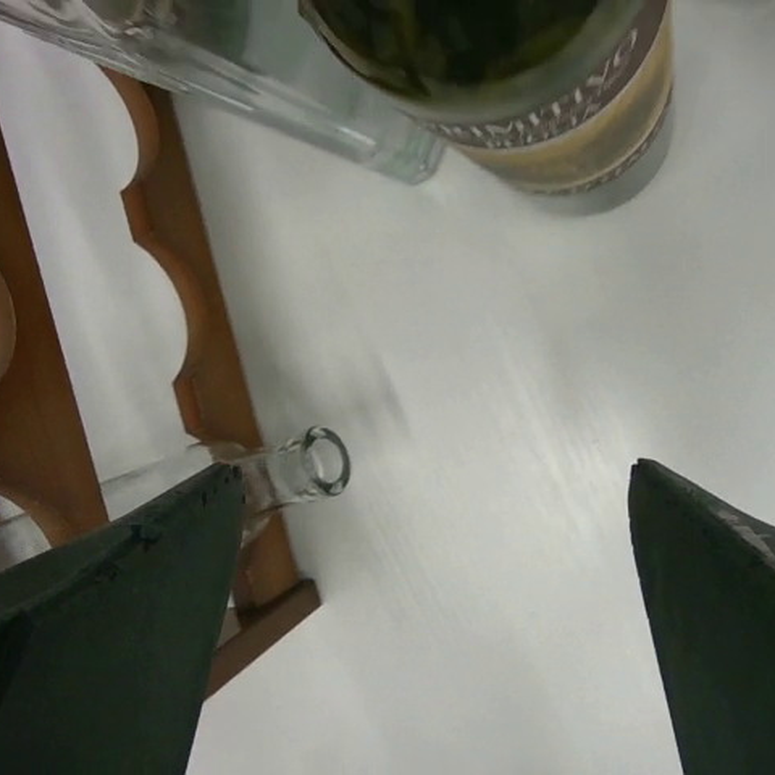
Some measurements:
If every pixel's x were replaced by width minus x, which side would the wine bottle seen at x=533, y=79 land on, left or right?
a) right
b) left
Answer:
b
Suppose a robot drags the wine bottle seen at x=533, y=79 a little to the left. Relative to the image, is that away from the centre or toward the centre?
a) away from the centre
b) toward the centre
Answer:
b
